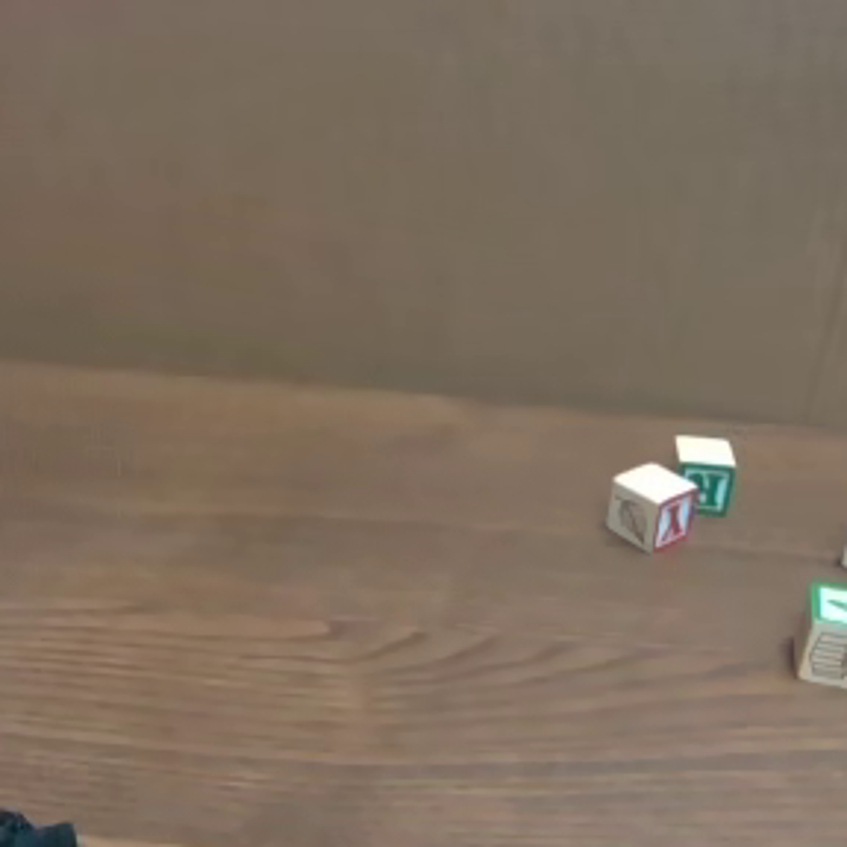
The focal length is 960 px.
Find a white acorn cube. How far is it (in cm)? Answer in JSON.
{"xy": [651, 495], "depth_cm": 46.0}
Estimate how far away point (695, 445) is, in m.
0.510
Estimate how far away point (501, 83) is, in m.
0.534
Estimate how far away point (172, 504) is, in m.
0.478
